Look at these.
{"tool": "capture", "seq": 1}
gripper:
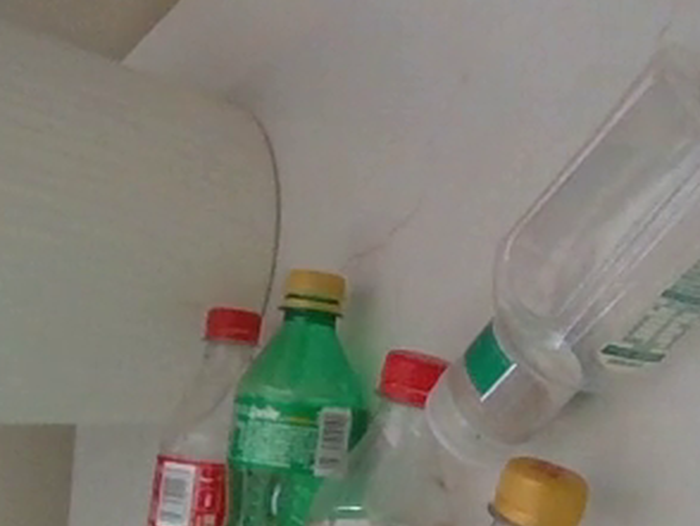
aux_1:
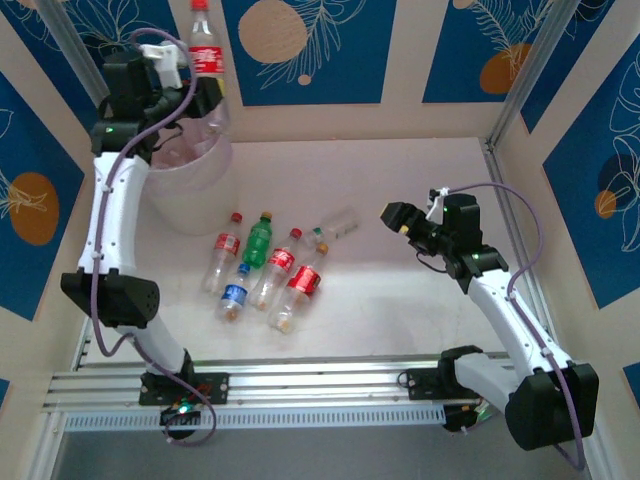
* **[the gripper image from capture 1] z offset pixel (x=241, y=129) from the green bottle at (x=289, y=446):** 17 cm.
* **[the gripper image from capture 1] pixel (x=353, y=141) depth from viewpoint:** 52 cm.
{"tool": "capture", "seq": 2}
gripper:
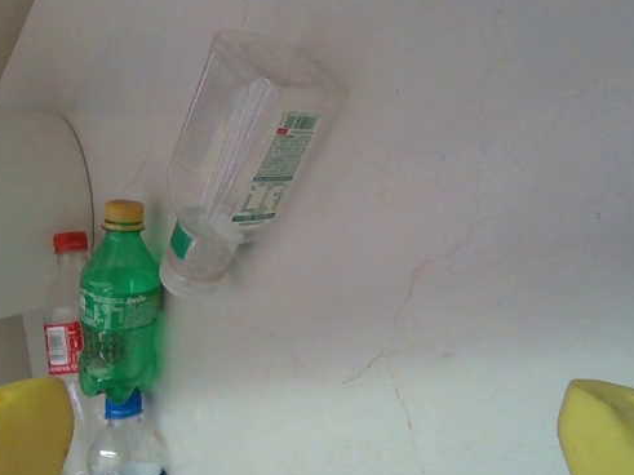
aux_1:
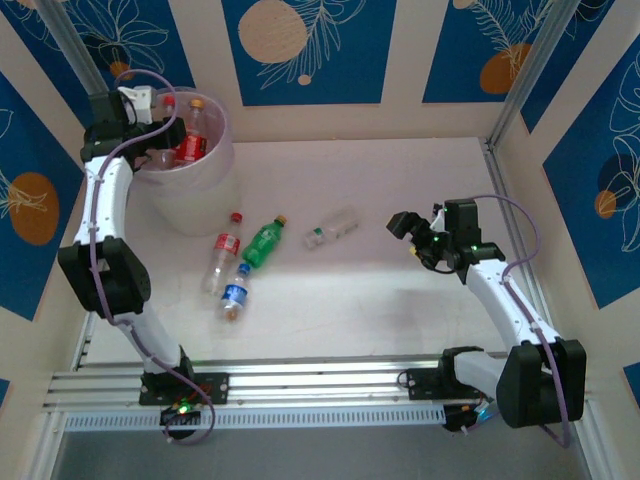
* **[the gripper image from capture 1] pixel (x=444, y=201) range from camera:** 44 cm.
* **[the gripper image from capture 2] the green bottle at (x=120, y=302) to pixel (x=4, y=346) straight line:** 49 cm.
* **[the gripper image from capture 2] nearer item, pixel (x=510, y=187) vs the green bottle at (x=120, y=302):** Pixel (x=510, y=187).
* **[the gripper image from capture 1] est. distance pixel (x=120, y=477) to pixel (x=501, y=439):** 45 cm.
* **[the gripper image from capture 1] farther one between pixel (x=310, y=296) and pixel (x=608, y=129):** Pixel (x=310, y=296).
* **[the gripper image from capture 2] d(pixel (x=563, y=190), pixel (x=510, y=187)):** 2 cm.
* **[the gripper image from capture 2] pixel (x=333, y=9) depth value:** 26 cm.
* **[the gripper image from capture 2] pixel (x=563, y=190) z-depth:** 19 cm.
